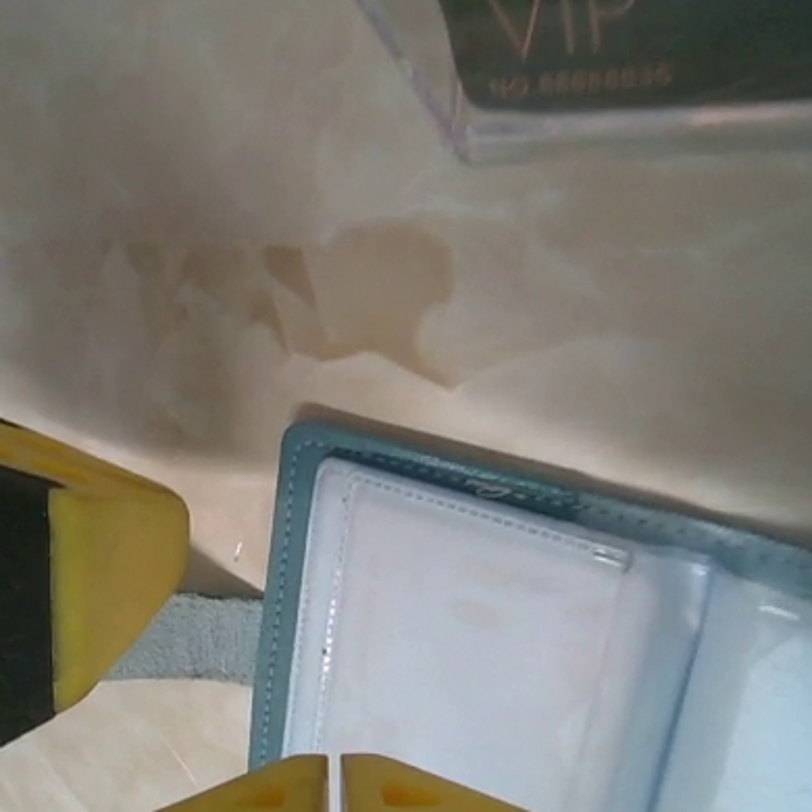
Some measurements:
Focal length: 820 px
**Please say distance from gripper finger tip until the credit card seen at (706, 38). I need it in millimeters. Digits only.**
103

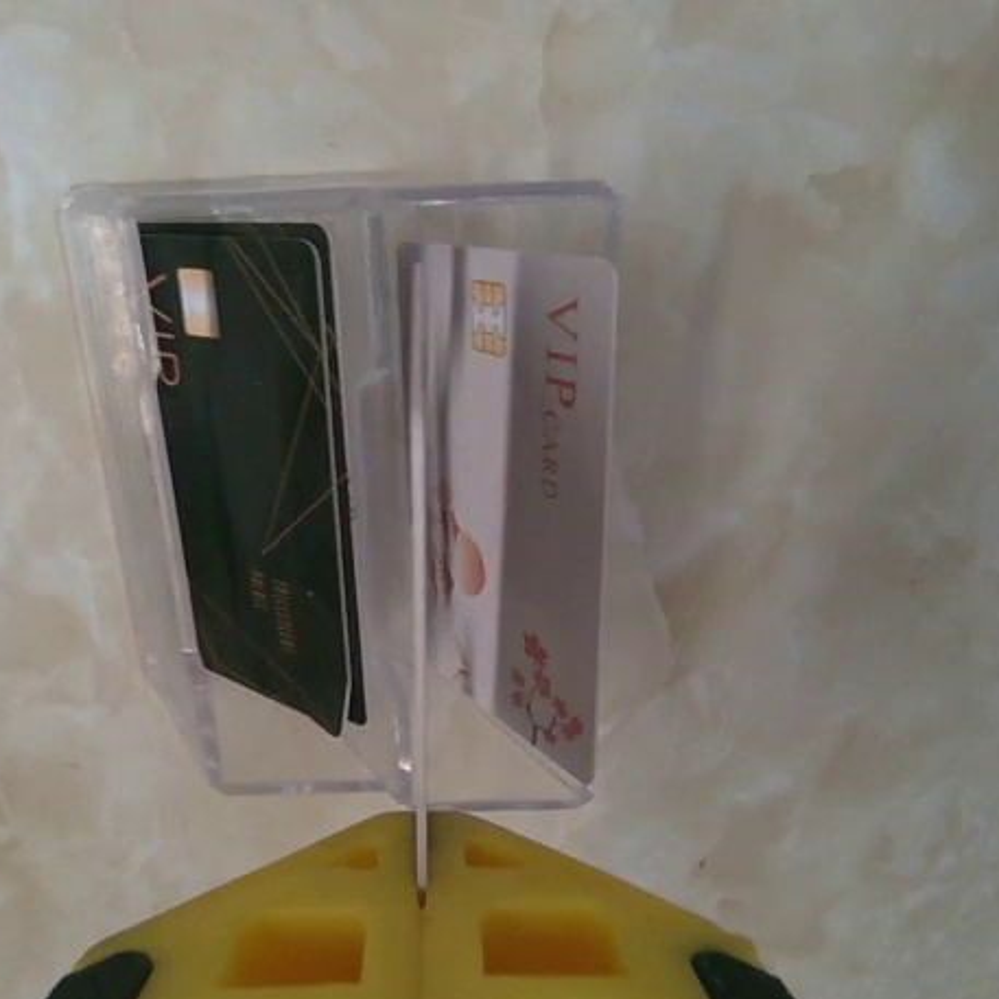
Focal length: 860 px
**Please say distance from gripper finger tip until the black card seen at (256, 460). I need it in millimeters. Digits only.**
75

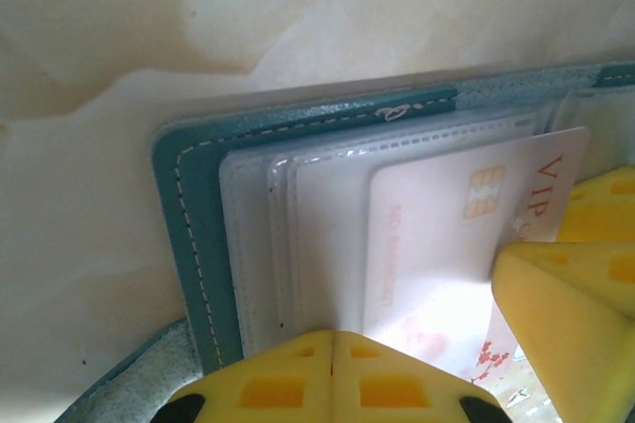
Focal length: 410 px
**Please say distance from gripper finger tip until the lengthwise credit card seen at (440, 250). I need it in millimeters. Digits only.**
34

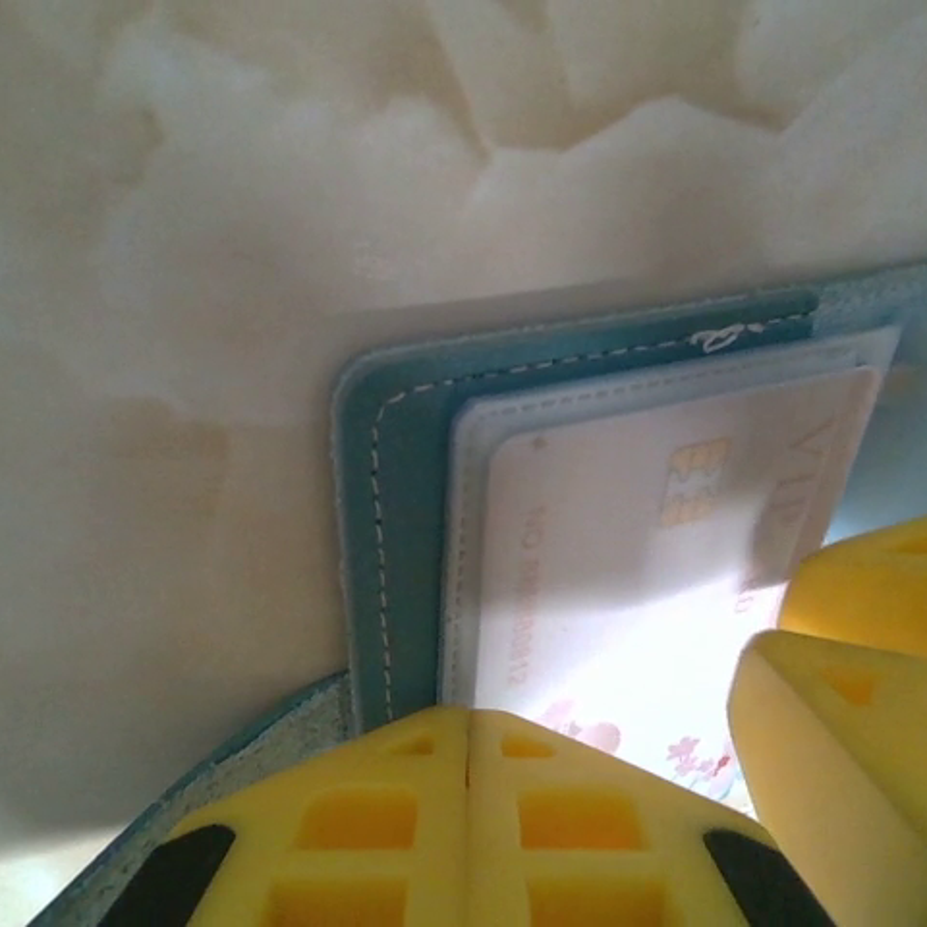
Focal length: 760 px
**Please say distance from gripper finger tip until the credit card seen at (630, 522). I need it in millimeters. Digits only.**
34

